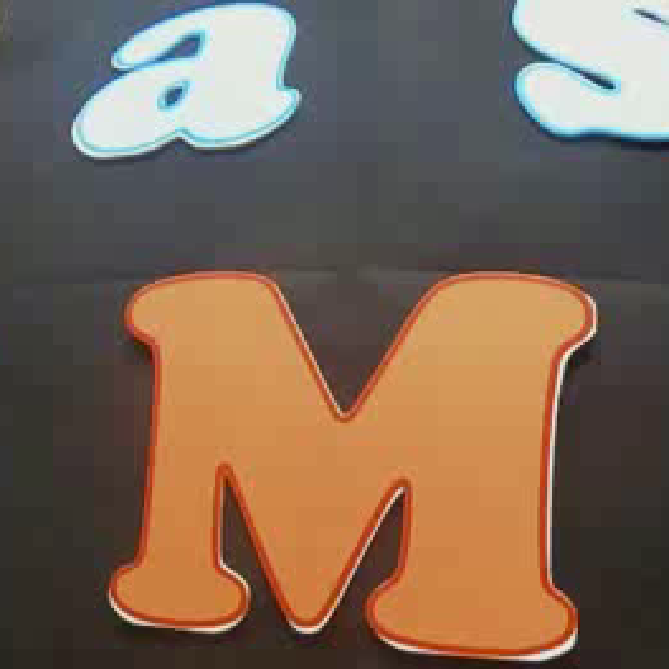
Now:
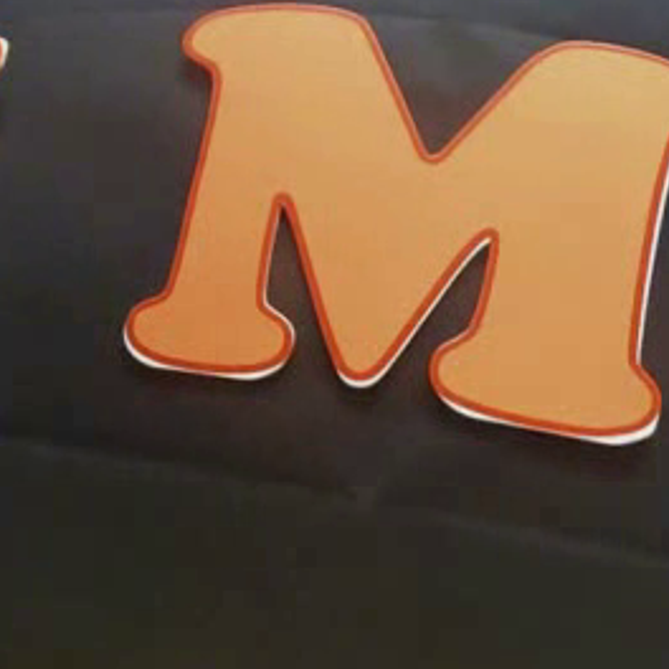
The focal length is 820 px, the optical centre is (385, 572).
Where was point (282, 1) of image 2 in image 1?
[202, 268]
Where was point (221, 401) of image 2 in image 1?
[197, 649]
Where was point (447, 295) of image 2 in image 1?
[372, 544]
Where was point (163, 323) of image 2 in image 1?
[140, 585]
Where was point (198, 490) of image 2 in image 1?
out of view
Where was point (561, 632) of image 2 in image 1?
out of view
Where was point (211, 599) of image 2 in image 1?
out of view
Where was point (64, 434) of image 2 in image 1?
out of view
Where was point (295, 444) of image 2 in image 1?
out of view
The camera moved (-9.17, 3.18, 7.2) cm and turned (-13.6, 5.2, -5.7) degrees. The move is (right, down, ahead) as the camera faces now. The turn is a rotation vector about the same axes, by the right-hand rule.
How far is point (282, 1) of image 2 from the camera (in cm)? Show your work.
Same point in image 1: (202, 268)
Lens distortion: too large to triangulate
Estimated depth ≈ 45.5 cm
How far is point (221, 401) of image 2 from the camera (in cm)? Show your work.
Same point in image 1: (197, 649)
Lens distortion: too large to triangulate
Estimated depth ≈ 54.3 cm
